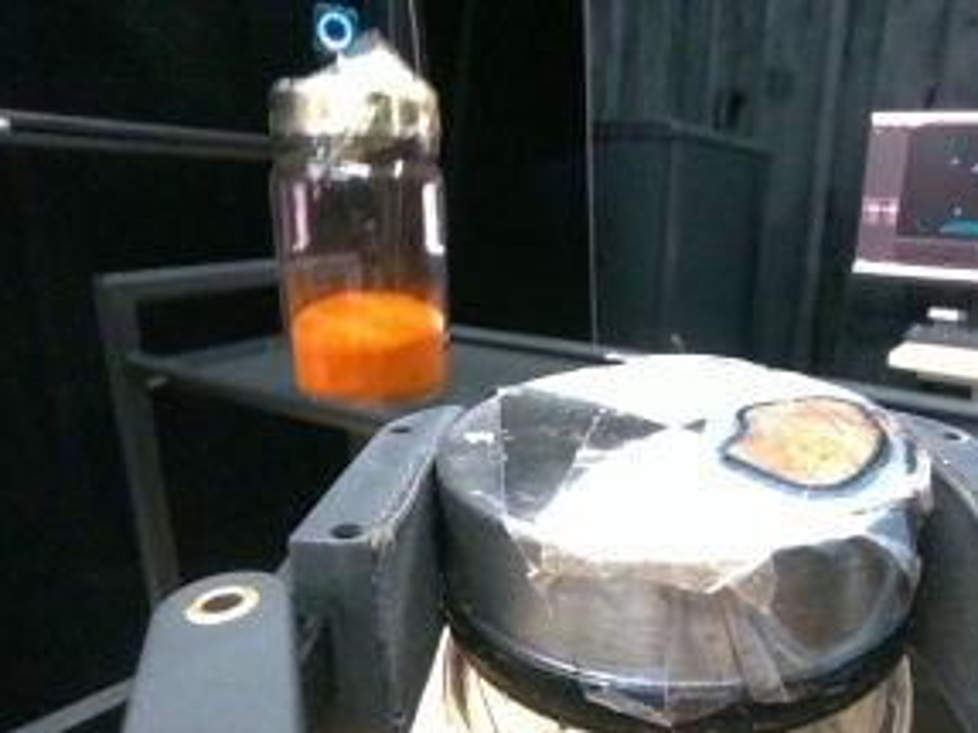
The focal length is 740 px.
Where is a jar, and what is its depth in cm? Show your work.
Location: (359, 236)
Endpoints: (273, 227), (439, 216)
Apparent span = √((439 - 273)² + (227 - 216)²) = 166 px
Real span ≈ 5.5 cm
Depth = focal length × real span / apparent span = 740 × 5.5 / 166 = 24.5 cm
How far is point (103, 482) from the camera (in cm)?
112.8
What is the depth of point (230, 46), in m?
1.231
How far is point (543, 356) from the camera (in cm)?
33.6
